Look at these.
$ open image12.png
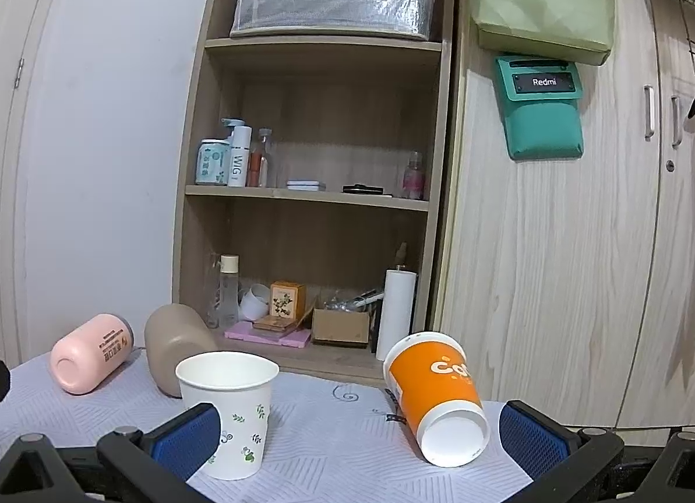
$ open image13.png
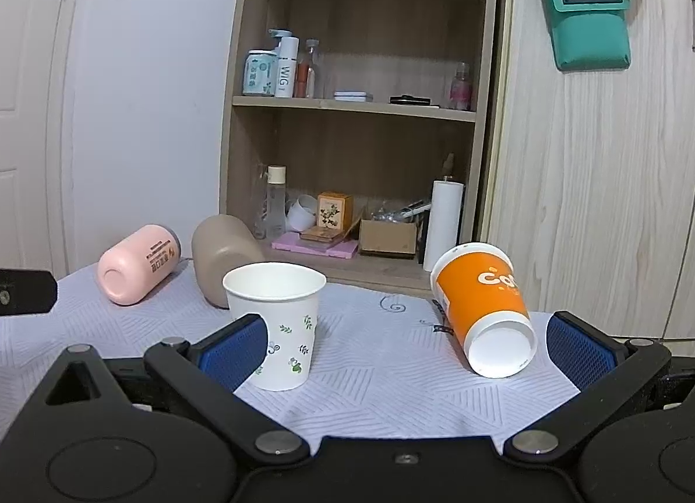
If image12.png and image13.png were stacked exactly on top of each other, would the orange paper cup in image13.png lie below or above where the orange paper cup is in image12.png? above
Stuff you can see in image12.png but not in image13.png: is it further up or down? up
